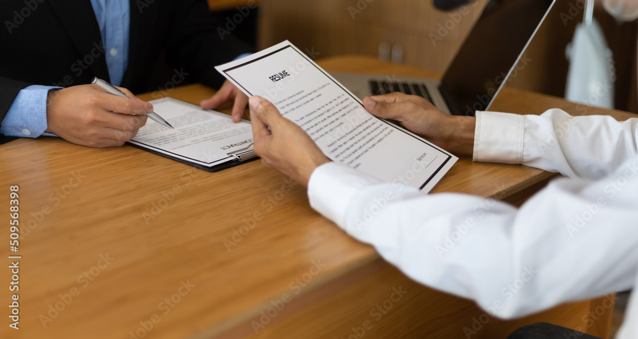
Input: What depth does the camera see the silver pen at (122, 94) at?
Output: 1.065 meters.
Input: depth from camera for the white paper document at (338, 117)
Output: 1.006 meters.
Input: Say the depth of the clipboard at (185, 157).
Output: 1.030 meters.
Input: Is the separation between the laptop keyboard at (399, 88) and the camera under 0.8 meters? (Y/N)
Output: N.
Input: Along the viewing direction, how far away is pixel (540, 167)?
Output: 1.058 meters.
